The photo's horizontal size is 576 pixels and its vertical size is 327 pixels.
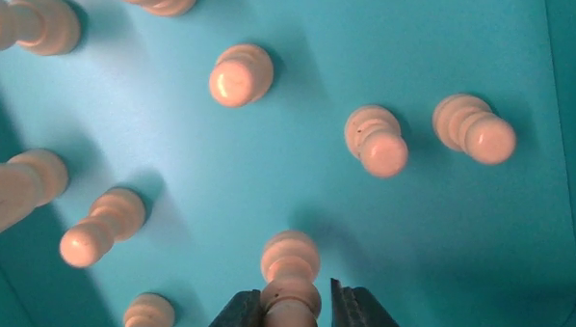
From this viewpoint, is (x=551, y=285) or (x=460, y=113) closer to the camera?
(x=460, y=113)

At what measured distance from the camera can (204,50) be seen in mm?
117

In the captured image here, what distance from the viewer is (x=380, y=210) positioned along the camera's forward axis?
12.8cm

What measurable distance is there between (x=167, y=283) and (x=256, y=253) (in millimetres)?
33

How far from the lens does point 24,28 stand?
9.9 centimetres

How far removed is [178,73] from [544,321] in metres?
0.143

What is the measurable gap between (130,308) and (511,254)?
4.95 inches

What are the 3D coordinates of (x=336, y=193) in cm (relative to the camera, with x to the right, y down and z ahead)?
(1.5, 0.9, 12.7)

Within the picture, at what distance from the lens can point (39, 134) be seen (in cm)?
12.7

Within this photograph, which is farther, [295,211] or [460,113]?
[295,211]

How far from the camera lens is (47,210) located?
0.135m

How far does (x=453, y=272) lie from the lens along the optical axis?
0.133m

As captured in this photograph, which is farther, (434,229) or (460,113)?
(434,229)

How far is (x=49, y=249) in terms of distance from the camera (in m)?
0.139

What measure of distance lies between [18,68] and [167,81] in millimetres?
44

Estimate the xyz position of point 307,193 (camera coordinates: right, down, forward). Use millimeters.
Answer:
(6, 9, 128)

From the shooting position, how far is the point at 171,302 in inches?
5.60

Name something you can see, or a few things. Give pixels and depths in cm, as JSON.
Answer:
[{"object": "teal tray", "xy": [484, 221], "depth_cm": 12.7}]
